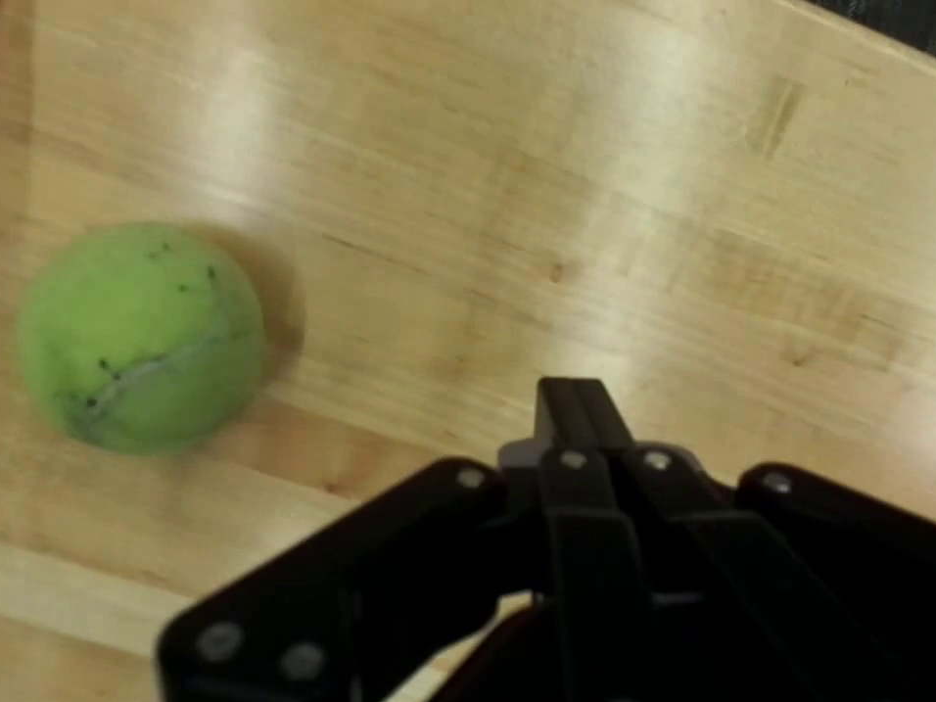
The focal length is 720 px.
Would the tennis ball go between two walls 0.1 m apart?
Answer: yes
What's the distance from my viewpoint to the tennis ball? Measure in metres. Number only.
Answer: 0.19
